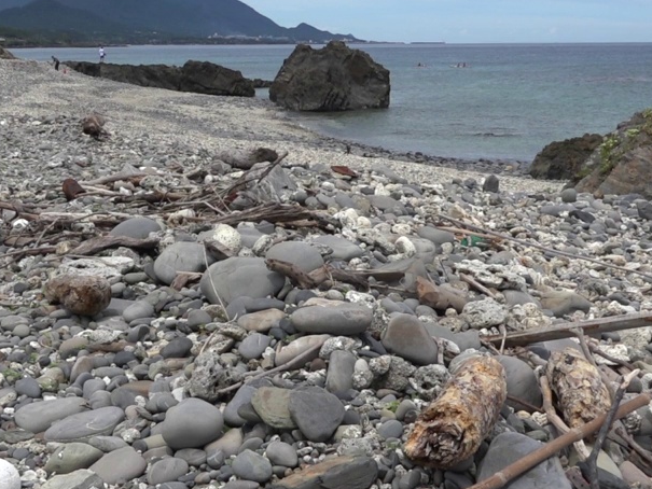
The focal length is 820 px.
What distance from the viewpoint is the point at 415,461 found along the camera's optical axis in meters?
3.40

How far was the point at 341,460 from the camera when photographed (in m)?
3.41

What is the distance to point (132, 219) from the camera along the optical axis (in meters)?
6.39

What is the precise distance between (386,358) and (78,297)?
83.3 inches

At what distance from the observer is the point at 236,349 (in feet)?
14.5

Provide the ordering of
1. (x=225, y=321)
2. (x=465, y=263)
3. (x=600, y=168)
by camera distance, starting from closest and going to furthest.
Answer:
(x=225, y=321) < (x=465, y=263) < (x=600, y=168)

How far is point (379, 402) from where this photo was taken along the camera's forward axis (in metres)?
3.96

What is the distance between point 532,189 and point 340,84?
30.3 metres

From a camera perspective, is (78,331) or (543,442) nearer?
(543,442)

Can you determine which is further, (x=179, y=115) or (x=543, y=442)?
(x=179, y=115)

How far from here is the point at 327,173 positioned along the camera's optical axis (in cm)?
905

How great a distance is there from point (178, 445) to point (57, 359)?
4.35 ft

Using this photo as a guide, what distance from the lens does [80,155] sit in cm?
1060

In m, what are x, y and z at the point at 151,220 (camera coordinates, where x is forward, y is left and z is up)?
(6.37, 1.37, 0.19)

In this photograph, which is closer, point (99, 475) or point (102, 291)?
point (99, 475)

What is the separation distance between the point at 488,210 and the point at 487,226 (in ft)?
3.78

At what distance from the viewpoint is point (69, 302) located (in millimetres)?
5101

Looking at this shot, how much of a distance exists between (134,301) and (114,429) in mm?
1495

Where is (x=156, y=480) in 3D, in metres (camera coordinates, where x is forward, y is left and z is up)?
(3.55, 0.75, -1.05)

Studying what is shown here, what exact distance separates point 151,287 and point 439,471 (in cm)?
272

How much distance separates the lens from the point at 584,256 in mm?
7961

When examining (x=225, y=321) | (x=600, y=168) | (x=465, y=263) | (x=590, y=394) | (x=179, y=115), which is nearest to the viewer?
(x=590, y=394)

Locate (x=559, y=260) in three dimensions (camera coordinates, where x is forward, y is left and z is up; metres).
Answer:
(7.66, -2.10, -0.15)
